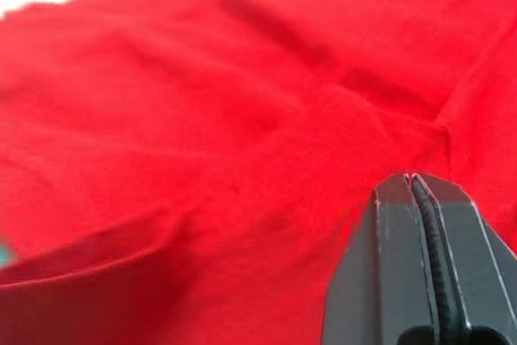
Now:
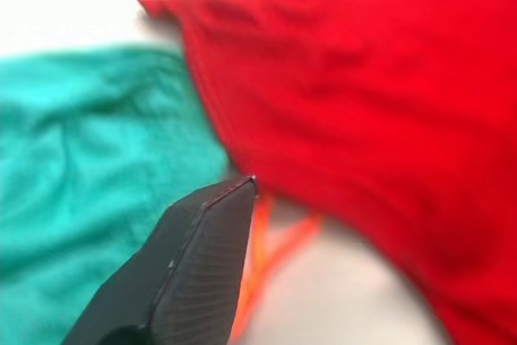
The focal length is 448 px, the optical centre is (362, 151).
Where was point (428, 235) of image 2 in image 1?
hidden
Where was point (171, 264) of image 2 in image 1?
on the gripper
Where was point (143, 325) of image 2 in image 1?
on the gripper
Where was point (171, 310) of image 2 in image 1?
on the gripper
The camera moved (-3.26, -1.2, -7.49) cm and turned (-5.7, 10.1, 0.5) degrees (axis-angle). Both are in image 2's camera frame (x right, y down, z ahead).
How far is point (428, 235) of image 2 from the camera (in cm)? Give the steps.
In image 1: hidden, so can't triangulate
Estimated depth ≈ 19.8 cm
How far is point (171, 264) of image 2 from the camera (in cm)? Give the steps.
In image 1: it moves with the camera, so can't triangulate
Estimated depth ≈ 6.2 cm
